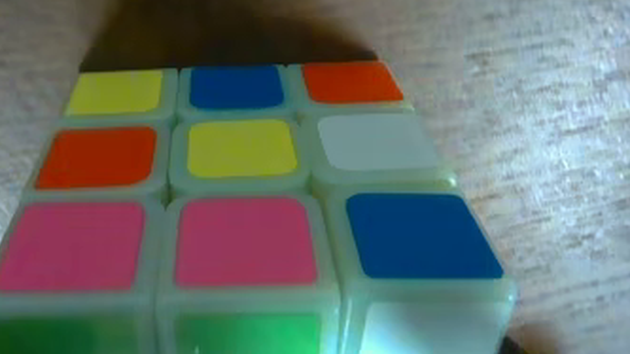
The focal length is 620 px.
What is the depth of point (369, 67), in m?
0.11
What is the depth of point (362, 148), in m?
0.08
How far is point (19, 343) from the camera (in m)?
0.06
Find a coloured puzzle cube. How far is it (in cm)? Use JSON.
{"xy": [426, 286], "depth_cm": 6.2}
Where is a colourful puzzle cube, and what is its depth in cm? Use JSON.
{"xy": [248, 292], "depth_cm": 6.2}
